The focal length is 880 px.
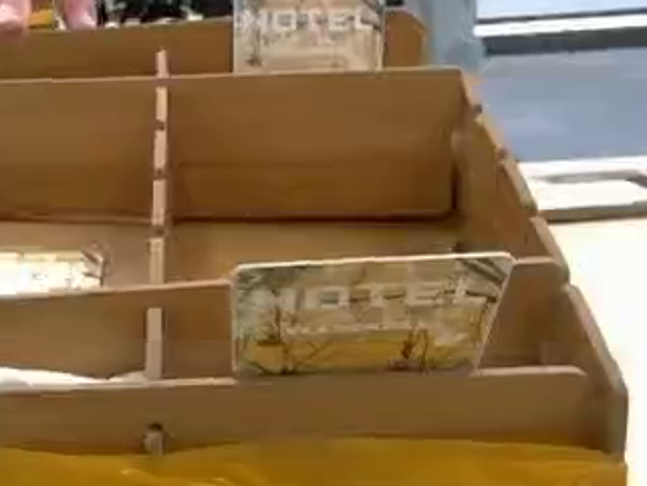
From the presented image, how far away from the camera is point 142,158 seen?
0.978 ft

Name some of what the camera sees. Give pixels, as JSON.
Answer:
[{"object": "box", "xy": [168, 474]}]

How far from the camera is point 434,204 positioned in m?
0.32

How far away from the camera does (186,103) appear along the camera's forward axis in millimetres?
293

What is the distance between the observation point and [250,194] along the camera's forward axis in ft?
1.02

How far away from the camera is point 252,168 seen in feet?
1.01

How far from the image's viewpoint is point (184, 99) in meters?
0.29

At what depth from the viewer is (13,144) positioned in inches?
11.43
